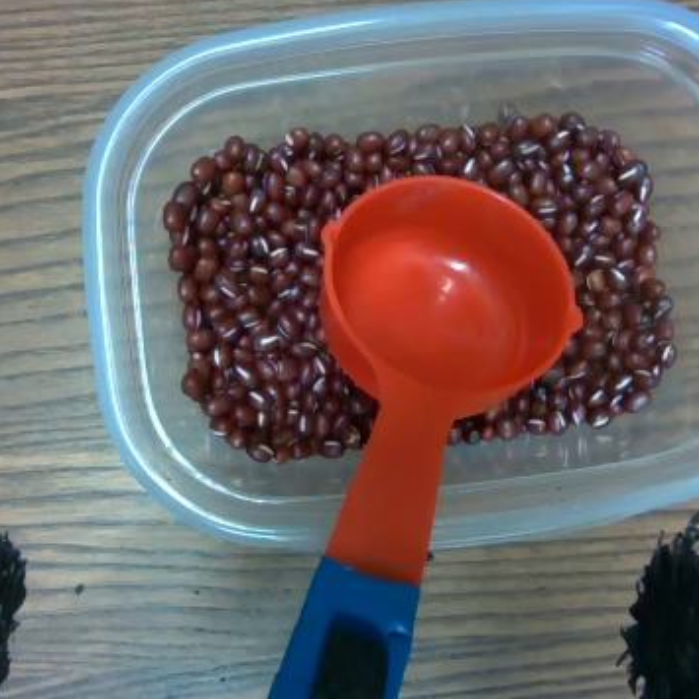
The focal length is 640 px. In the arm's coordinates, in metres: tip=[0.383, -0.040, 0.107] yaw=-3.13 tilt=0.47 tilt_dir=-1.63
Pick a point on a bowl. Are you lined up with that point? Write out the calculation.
Bowl: pixel (623, 60)
Spot straight below the gripper: (329, 520)
Error right in the image ≈ 0.069 m
Error up in the image ≈ 0.104 m
Image right, in the arm's axes = (cos(yaw), sin(yaw)) = (cos(-3.13), sin(-3.13)) = (-1.000, -0.012)
Image up, in the arm's axes = (-sin(yaw), cos(yaw)) = (0.012, -1.000)
Move = error right × image right + error up × image up = 0.069 × (-1.000, -0.012) + 0.104 × (0.012, -1.000) = (-0.068, -0.105) m
Goal = tip + move = (0.383, -0.040) + (-0.068, -0.105) = (0.315, -0.145) m
Length of the move = √((-0.068)² + (-0.105)²) = 0.125 m
Lined up (within 0.02 m)? 0.125 ≥ 0.02, so no
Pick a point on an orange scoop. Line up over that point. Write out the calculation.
Orange scoop: pixel (451, 316)
Spot straight below the gripper: (329, 520)
Error right in the image ≈ 0.034 m
Error up in the image ≈ 0.046 m
Image right, in the arm's axes = (cos(yaw), sin(yaw)) = (cos(-3.13), sin(-3.13)) = (-1.000, -0.012)
Image up, in the arm's axes = (-sin(yaw), cos(yaw)) = (0.012, -1.000)
Move = error right × image right + error up × image up = 0.034 × (-1.000, -0.012) + 0.046 × (0.012, -1.000) = (-0.033, -0.046) m
Goal = tip + move = (0.383, -0.040) + (-0.033, -0.046) = (0.350, -0.086) m
Length of the move = √((-0.033)² + (-0.046)²) = 0.057 m
Lined up already (within 0.02 m)? 0.057 ≥ 0.02, so no
